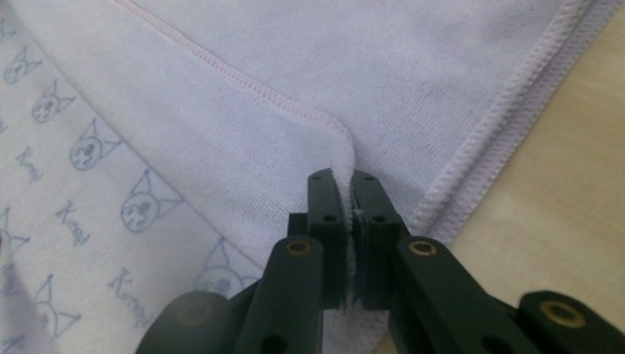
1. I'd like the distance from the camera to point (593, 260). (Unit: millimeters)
Maybe 91mm.
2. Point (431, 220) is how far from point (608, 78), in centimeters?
8.2cm or so.
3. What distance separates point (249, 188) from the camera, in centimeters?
It's 12.9cm away.
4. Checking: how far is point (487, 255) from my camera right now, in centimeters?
Maybe 10.0cm.
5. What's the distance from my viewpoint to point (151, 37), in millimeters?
Roughly 187mm.
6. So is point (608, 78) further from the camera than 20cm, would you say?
no
